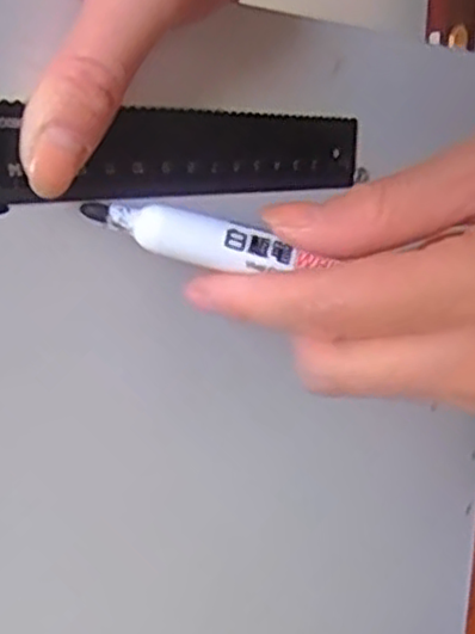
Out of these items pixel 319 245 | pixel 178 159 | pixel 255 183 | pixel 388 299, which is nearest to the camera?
pixel 388 299

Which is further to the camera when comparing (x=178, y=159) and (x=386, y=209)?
(x=178, y=159)

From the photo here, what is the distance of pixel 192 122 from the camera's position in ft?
0.774

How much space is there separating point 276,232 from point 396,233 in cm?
3.1

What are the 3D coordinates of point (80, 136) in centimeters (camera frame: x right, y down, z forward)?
(-3.9, -4.4, 19.4)

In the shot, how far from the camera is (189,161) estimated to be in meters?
0.237

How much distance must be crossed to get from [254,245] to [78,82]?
0.060m

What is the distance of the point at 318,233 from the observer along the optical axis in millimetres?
206

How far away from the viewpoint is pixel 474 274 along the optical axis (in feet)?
0.579

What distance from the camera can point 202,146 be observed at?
0.240 metres

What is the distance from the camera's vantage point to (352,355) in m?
0.200

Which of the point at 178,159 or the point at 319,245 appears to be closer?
the point at 319,245

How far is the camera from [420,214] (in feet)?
0.654

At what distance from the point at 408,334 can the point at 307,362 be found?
0.093 feet

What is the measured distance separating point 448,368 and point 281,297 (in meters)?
0.044

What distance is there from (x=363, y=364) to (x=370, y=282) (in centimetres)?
2.3

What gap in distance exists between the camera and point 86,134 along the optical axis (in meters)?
0.195

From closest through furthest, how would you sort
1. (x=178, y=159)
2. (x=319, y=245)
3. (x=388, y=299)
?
1. (x=388, y=299)
2. (x=319, y=245)
3. (x=178, y=159)

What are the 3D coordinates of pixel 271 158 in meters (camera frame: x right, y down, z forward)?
(0.011, -0.052, 0.264)

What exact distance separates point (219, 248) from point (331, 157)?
97 mm

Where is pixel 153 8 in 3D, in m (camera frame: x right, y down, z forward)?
(-0.020, -0.073, 0.189)

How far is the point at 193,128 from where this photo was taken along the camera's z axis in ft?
0.777
